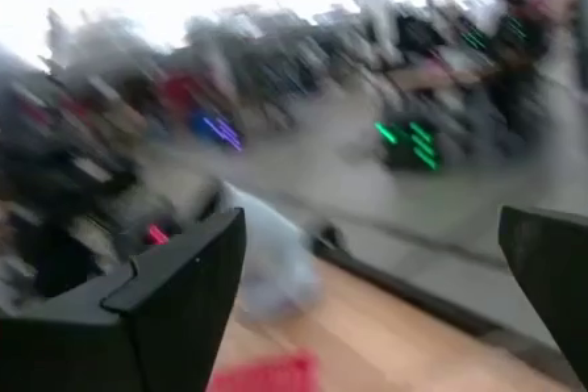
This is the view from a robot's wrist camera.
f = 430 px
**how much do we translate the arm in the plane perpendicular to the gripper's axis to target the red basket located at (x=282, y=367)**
left 6.7 centimetres, down 29.5 centimetres

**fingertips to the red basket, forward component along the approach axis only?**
22.7 centimetres

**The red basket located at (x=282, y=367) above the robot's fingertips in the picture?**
no

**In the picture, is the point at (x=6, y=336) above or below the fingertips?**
below

